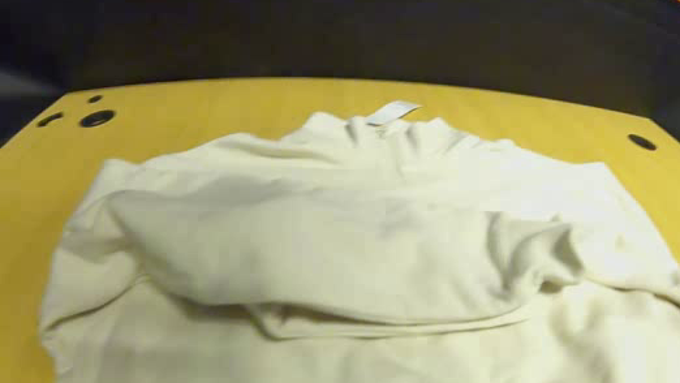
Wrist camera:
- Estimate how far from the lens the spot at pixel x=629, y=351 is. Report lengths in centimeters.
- Approximately 20 centimeters.
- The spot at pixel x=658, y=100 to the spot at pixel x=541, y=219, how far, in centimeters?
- Approximately 56 centimeters.
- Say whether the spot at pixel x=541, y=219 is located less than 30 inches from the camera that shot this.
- Yes.
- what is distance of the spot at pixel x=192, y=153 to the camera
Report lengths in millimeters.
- Approximately 419 millimeters.
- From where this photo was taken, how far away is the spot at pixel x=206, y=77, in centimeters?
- Approximately 63 centimeters.
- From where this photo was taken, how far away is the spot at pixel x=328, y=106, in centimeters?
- Approximately 56 centimeters.
